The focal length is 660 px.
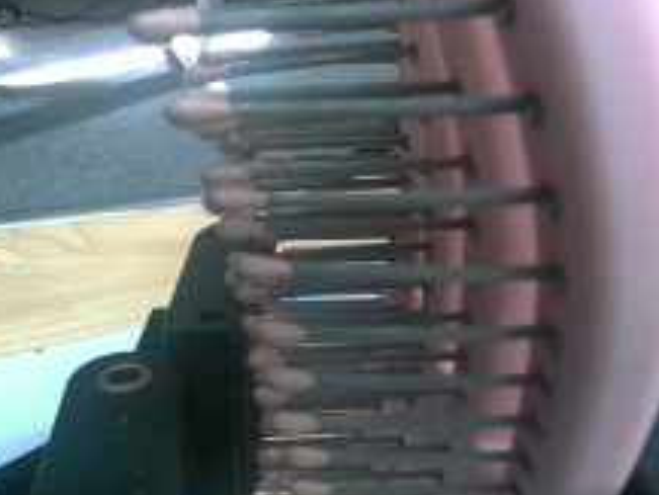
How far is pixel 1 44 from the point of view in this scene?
1578 mm

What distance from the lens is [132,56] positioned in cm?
170.0

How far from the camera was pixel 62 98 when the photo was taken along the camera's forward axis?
148.7 centimetres

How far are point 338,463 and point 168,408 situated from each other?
0.020 metres

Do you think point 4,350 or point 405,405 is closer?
point 405,405

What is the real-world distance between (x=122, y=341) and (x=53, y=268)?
0.071m

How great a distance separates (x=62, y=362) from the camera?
10.32 inches

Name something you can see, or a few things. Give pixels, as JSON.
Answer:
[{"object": "bristles", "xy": [356, 286]}]

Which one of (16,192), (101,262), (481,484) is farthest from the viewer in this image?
(16,192)

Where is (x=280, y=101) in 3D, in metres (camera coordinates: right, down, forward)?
(-0.005, -0.013, 0.061)

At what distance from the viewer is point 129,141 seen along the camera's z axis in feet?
4.723

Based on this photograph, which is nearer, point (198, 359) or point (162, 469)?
point (162, 469)

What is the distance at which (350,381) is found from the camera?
0.068 m

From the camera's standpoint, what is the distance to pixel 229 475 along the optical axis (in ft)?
0.275

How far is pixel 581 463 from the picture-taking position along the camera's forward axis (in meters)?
0.063

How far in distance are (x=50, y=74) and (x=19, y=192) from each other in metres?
0.443

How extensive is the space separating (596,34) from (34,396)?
25.1 cm

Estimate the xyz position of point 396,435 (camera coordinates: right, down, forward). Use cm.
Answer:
(0.7, 2.0, 7.0)
